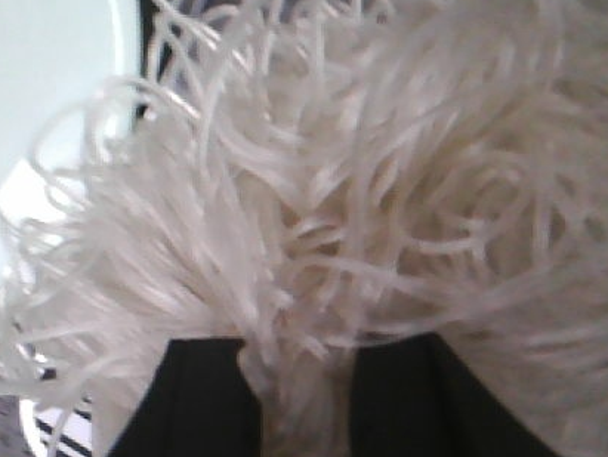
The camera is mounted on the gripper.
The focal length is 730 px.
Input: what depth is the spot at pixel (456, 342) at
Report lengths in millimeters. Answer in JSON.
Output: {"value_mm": 116}
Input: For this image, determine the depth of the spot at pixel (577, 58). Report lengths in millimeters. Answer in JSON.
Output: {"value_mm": 142}
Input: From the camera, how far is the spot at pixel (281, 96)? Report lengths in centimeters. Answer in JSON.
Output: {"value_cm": 12.9}
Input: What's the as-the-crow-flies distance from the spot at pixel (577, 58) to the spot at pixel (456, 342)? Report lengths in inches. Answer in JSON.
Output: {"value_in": 2.5}
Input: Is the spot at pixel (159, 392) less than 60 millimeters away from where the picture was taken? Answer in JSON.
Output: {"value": false}
